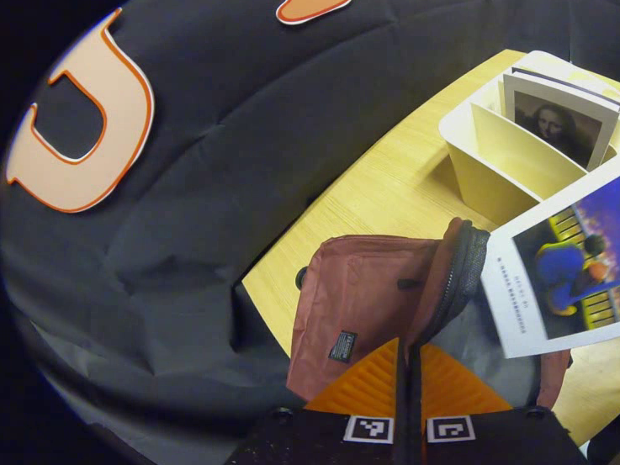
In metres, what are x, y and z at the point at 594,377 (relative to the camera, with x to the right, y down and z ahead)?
(0.394, 0.264, 0.167)

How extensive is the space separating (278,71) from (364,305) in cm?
38.1

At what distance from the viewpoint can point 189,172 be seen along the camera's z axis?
0.369 metres

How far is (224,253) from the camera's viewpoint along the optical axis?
54.4 centimetres

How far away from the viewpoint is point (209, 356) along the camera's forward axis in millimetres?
474

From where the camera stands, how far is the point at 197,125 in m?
0.320

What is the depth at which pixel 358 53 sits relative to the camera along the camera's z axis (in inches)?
12.73

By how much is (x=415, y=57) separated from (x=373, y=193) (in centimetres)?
34.8

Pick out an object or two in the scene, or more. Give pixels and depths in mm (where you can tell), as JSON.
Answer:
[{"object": "wooden table", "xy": [374, 180], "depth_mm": 573}, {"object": "schoolbag", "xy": [368, 299], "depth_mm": 346}, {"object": "book", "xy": [602, 251]}, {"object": "white bookshelf", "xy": [490, 160]}, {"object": "open zipper", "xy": [455, 282]}]

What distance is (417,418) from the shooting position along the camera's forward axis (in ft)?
0.214

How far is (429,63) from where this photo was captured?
0.442 m

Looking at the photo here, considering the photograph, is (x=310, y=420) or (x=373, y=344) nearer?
(x=310, y=420)

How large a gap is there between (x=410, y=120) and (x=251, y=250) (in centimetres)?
52.2

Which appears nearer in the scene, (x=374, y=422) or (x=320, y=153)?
(x=374, y=422)

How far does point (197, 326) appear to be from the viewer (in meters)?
0.474

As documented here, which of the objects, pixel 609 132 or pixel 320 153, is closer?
pixel 609 132

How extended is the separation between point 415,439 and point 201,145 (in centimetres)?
40.6

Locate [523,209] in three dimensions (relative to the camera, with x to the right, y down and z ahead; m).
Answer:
(0.271, -0.037, 0.266)
